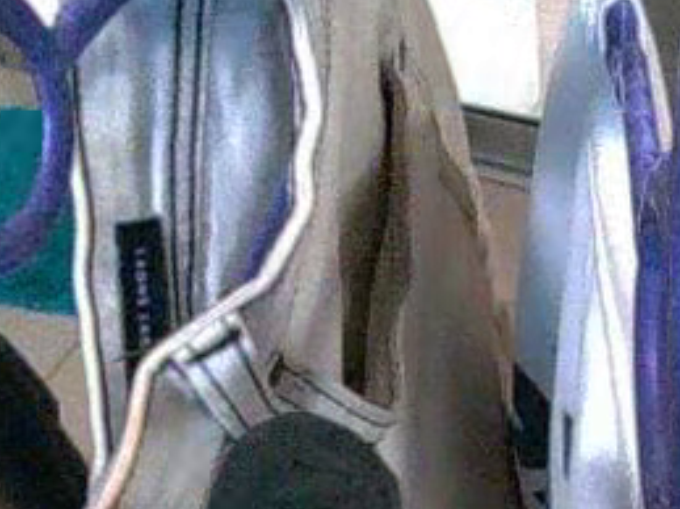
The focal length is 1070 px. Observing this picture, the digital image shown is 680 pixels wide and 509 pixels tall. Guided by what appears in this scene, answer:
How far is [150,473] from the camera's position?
6.49 inches

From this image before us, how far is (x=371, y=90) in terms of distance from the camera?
0.744 ft

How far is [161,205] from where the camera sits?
24.7 cm

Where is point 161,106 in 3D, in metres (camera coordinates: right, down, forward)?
(-0.037, -0.031, 0.244)

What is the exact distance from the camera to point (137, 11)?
23.9cm

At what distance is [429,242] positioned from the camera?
0.787 feet

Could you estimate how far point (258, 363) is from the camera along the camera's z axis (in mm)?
178

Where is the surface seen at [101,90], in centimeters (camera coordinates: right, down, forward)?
(-5.0, -3.5, 24.6)

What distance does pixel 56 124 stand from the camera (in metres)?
0.233

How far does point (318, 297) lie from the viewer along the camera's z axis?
0.652 feet

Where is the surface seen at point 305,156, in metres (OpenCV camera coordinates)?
(-0.005, -0.017, 0.194)

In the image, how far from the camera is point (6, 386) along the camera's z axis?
0.915 ft
